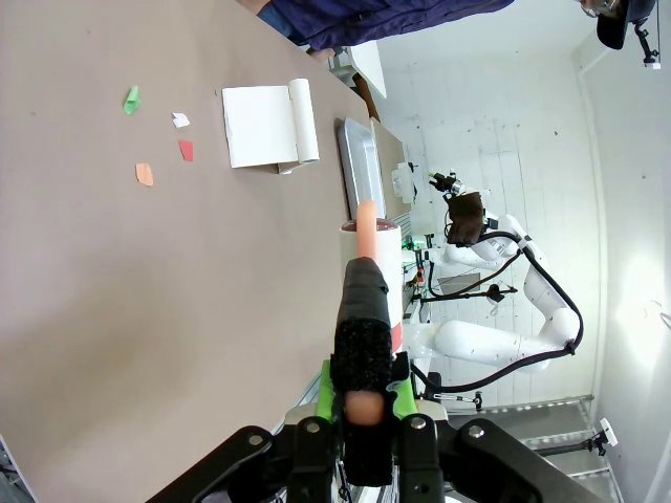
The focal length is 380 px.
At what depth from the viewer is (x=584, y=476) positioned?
2.617m

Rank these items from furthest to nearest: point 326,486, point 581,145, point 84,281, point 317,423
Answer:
1. point 581,145
2. point 84,281
3. point 317,423
4. point 326,486

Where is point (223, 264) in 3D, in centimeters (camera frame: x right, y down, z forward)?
(-12.5, 0.8, 41.3)

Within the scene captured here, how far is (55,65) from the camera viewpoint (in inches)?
8.08

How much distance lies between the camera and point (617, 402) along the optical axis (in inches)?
112.61

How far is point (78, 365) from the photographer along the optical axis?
8.77 inches

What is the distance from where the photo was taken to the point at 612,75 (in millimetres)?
2438

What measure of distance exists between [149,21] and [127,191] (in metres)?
0.183

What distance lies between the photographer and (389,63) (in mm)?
3707

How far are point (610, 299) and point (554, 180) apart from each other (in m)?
1.355

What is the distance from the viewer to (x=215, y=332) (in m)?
0.387

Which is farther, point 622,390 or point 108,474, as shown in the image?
point 622,390

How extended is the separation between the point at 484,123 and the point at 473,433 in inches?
157.89

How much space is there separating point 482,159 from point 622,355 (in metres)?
2.438

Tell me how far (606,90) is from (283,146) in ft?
11.911

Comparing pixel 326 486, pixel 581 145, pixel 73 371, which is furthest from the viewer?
pixel 581 145

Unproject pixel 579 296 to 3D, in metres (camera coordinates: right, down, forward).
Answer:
(2.585, 0.413, 3.468)

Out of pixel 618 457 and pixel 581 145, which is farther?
pixel 581 145

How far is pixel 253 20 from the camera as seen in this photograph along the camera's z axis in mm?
510

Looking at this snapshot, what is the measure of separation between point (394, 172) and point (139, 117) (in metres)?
2.477

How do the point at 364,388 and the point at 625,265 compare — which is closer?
the point at 364,388

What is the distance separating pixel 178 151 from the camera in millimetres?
352

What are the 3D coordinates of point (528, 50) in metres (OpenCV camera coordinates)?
(1.935, -2.069, 3.087)
